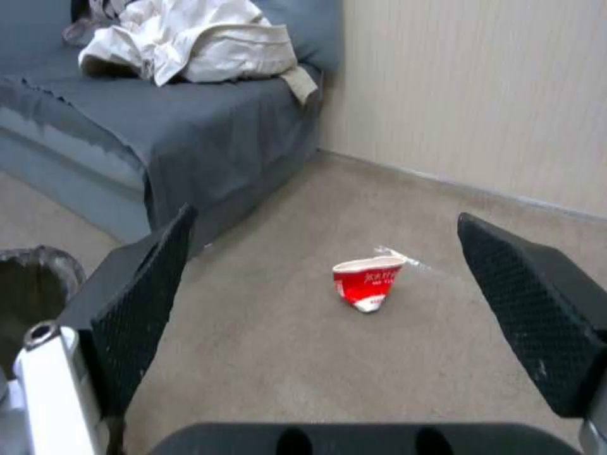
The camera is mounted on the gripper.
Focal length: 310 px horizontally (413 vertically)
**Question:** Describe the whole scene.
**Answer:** A gripper with black textured pads is open above a beige-brown floor, where a crumpled red and white item lies. Behind it, a seat or bed draped in dark grey fabric stands against a pale wall, with white clothing or cloth piled on top. Part of a dark, open container is visible at the left edge.

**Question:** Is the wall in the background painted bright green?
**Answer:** No, the wall is a pale cream colour.

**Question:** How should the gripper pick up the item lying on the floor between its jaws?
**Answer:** Close the jaws gently around its sides, since it looks light and already crumpled.

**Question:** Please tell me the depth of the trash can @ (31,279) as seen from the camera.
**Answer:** I'd estimate 375 mm.

